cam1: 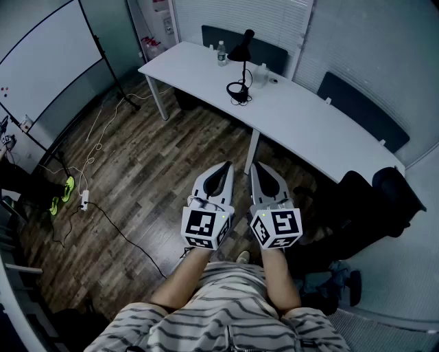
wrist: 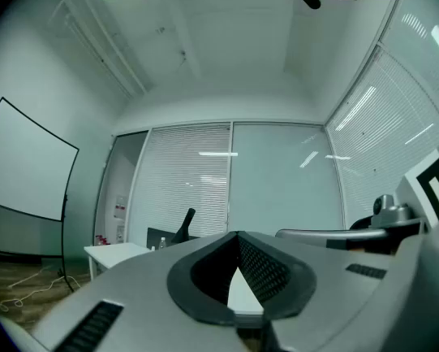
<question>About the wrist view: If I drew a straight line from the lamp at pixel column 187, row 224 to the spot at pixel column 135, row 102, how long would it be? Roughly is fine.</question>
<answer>2.7 meters</answer>
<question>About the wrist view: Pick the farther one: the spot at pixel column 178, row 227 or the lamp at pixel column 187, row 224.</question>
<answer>the spot at pixel column 178, row 227</answer>
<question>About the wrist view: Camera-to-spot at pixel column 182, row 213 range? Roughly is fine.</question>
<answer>1.3 meters</answer>
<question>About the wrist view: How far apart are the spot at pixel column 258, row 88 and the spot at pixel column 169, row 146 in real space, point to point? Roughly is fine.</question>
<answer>1.6 meters</answer>
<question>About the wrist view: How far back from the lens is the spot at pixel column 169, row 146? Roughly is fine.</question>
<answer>1.5 meters</answer>
